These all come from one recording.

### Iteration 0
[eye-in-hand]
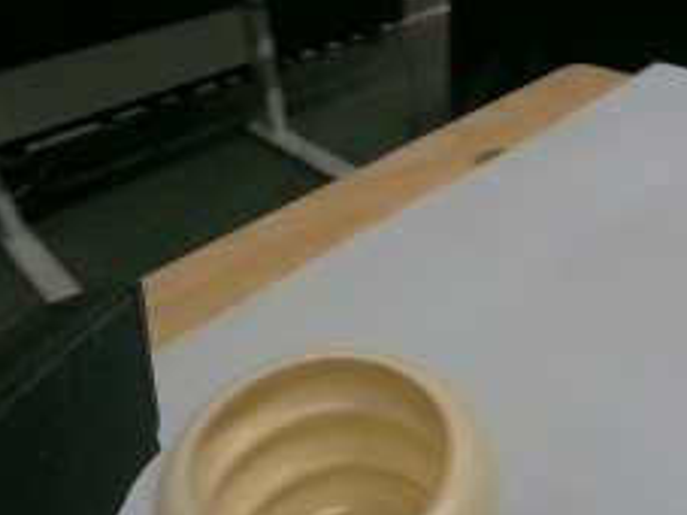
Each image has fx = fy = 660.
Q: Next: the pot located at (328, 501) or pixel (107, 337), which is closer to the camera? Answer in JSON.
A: {"answer": "pixel (107, 337)"}
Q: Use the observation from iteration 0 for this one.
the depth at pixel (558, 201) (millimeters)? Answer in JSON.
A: {"answer_mm": 476}
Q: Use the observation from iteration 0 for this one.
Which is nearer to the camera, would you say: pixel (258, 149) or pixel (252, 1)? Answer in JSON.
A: {"answer": "pixel (252, 1)"}

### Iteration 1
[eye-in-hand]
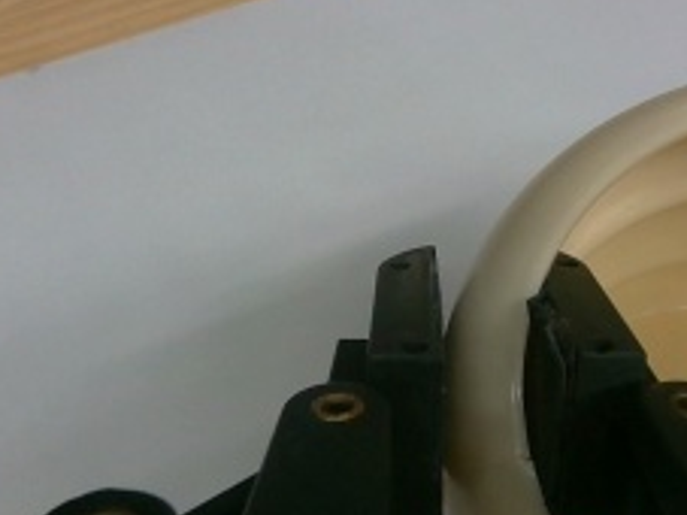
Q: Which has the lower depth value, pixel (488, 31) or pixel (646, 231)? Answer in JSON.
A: {"answer": "pixel (646, 231)"}
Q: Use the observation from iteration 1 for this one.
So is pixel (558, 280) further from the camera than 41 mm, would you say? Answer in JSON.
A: {"answer": true}
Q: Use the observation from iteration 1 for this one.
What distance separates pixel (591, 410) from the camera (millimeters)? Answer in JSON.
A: {"answer_mm": 71}
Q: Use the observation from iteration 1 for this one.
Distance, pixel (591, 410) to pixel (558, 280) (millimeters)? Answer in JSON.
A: {"answer_mm": 25}
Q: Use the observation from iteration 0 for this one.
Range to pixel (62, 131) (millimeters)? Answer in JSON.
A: {"answer_mm": 2120}
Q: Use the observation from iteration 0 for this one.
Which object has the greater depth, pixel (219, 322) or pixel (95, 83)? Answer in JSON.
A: {"answer": "pixel (95, 83)"}
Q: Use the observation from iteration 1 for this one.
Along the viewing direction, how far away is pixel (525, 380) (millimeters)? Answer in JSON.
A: {"answer_mm": 85}
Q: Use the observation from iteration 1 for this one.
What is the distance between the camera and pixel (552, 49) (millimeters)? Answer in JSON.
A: {"answer_mm": 259}
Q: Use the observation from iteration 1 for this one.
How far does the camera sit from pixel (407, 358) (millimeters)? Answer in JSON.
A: {"answer_mm": 78}
